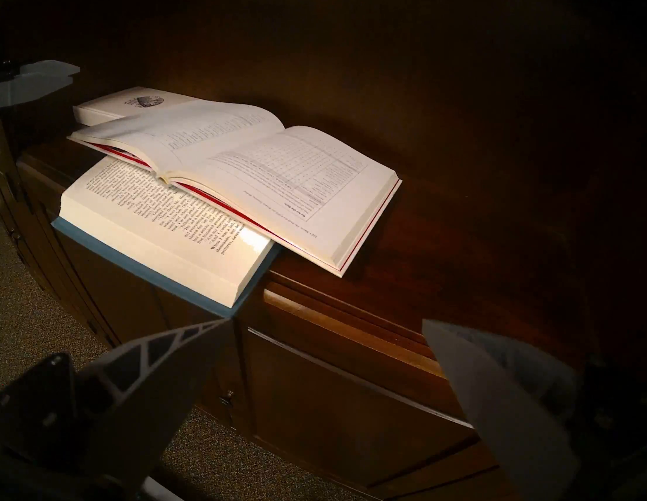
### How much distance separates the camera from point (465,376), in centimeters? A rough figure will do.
The depth is 8 cm.

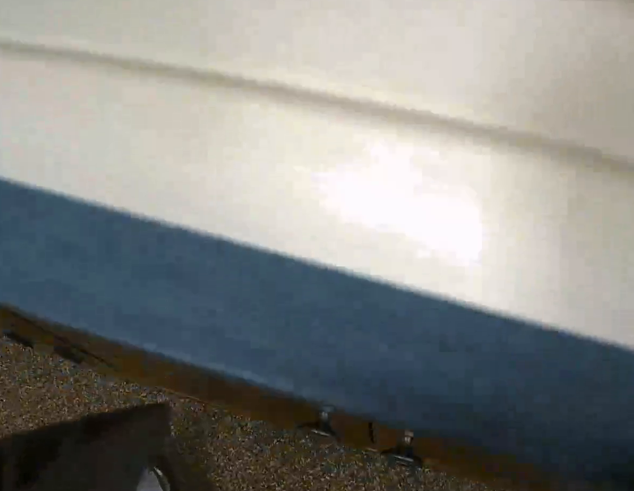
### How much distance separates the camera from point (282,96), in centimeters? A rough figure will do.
The depth is 7 cm.

